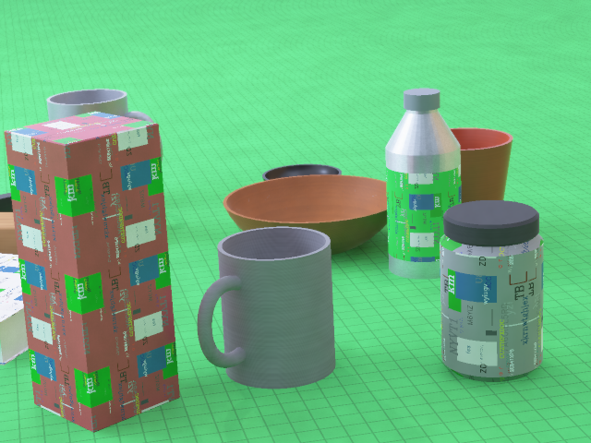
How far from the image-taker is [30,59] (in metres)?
2.329

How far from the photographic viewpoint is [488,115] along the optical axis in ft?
5.600

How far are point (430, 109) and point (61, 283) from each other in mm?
380

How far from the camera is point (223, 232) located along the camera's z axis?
1265 mm

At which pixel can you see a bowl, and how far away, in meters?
(314, 206), 1.268 meters

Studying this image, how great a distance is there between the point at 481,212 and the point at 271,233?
15.3 cm

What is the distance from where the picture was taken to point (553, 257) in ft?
3.753

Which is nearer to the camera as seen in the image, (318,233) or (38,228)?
(38,228)

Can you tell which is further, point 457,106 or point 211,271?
point 457,106

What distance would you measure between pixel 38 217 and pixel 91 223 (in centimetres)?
4.1

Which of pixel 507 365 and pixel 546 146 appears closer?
pixel 507 365

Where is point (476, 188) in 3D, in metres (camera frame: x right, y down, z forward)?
(0.158, -0.029, 1.164)

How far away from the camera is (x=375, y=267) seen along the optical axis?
114.3 cm

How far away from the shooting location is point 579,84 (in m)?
1.878

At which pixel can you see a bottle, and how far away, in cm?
(420,185), 108.4 cm

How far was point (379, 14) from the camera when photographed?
2675 mm

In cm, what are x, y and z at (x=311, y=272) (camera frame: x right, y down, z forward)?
(1.1, 3.4, 89.0)

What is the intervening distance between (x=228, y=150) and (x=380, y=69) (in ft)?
1.791

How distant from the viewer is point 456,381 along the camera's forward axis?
90.1cm
